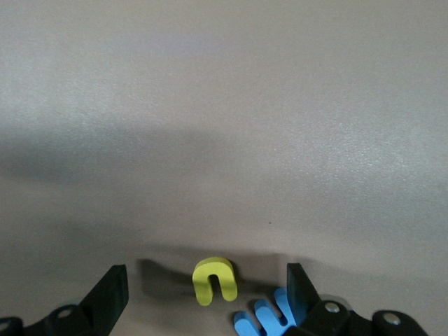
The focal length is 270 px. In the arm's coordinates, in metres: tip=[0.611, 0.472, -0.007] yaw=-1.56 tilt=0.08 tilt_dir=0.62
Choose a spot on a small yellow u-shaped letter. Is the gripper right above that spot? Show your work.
Small yellow u-shaped letter: at (213, 267)
Going straight down, the gripper lands at: (207, 267)
Gap right in the picture ≈ 0.005 m
Gap up in the picture ≈ 0.006 m
Picture right, in the arm's axes = (cos(yaw), sin(yaw)) = (cos(-1.56), sin(-1.56)) = (0.011, -1.000)
Picture up, in the arm's axes = (-sin(yaw), cos(yaw)) = (1.000, 0.011)
Move = gap right * picture right + gap up * picture up = 0.005 * (0.011, -1.000) + 0.006 * (1.000, 0.011) = (0.006, -0.005) m
Goal = tip + move = (0.611, 0.472) + (0.006, -0.005) = (0.617, 0.467) m
Distance to move = sqrt(0.006^2 + (-0.005)^2) = 0.008 m
Lined up (within 0.02 m)? 0.008 < 0.02, so yes
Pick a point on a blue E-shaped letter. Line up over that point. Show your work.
Blue E-shaped letter: at (266, 318)
Going straight down, the gripper lands at: (207, 267)
Gap right in the picture ≈ 0.034 m
Gap up in the picture ≈ -0.024 m
Picture right, in the arm's axes = (cos(yaw), sin(yaw)) = (cos(-1.56), sin(-1.56)) = (0.011, -1.000)
Picture up, in the arm's axes = (-sin(yaw), cos(yaw)) = (1.000, 0.011)
Move = gap right * picture right + gap up * picture up = 0.034 * (0.011, -1.000) + (-0.024) * (1.000, 0.011) = (-0.024, -0.034) m
Goal = tip + move = (0.611, 0.472) + (-0.024, -0.034) = (0.587, 0.438) m
Distance to move = sqrt((-0.024)^2 + (-0.034)^2) = 0.042 m
Lined up before the move (within 0.02 m)? 0.042 >= 0.02, so no
